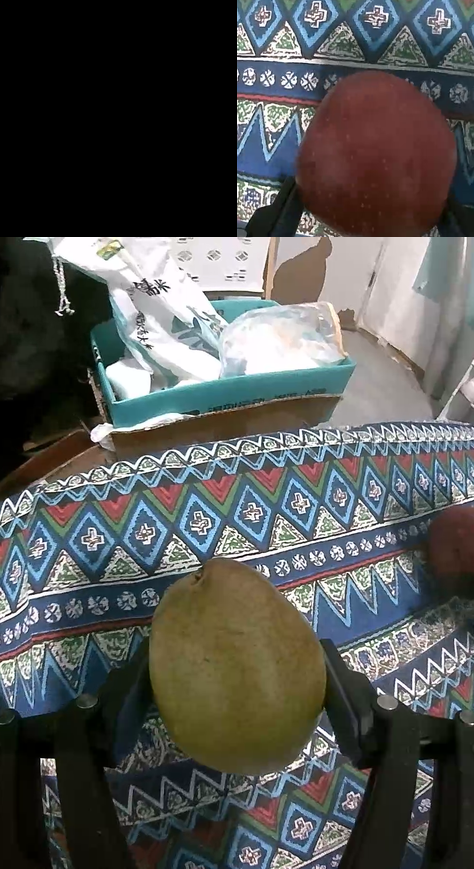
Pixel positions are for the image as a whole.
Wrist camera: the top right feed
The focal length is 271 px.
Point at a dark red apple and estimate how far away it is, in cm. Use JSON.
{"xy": [376, 157], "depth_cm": 8.3}
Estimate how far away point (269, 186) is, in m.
0.155
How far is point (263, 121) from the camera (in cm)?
15.9
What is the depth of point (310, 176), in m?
0.091
